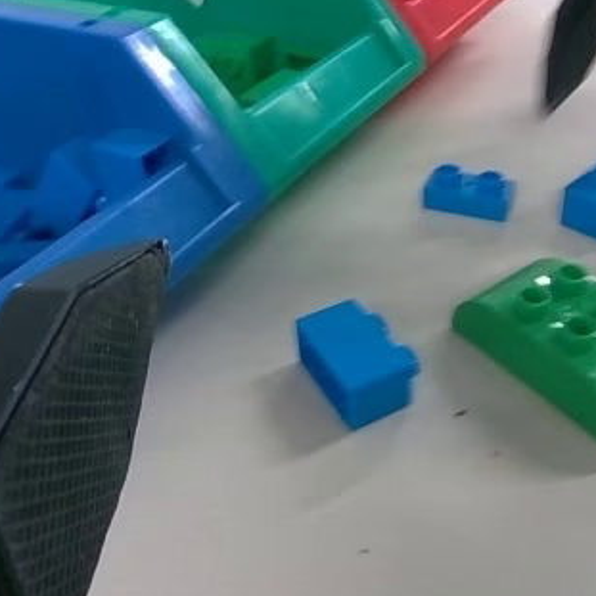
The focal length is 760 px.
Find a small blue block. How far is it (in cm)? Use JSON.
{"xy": [361, 368], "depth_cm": 18.9}
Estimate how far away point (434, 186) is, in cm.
27.2
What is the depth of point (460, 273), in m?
0.24
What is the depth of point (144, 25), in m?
0.22
